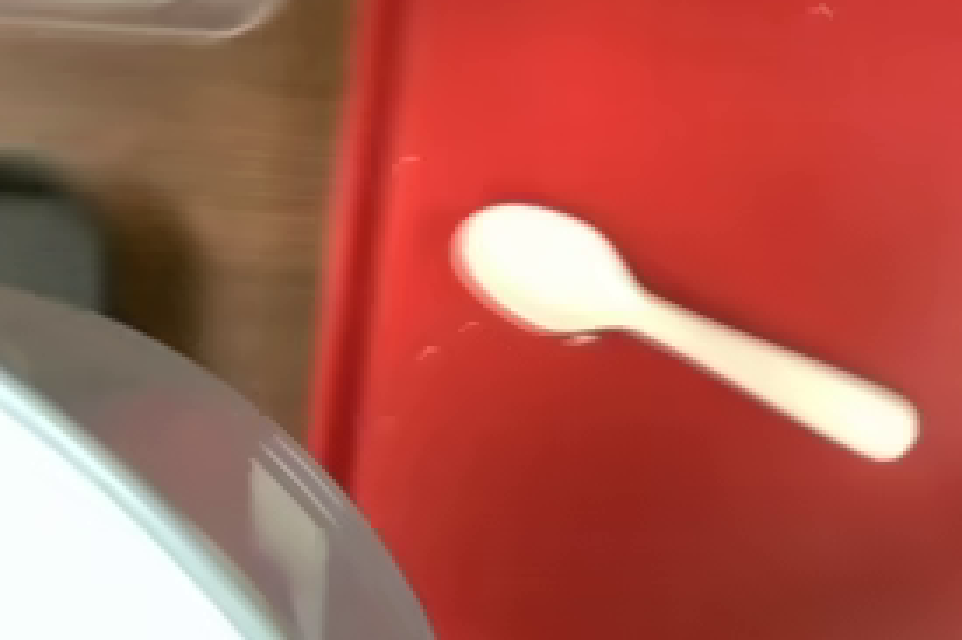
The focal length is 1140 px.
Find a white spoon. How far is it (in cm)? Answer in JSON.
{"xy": [547, 274], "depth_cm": 33.8}
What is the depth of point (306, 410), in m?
0.341
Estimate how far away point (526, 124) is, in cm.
33.6
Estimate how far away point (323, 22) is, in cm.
32.6
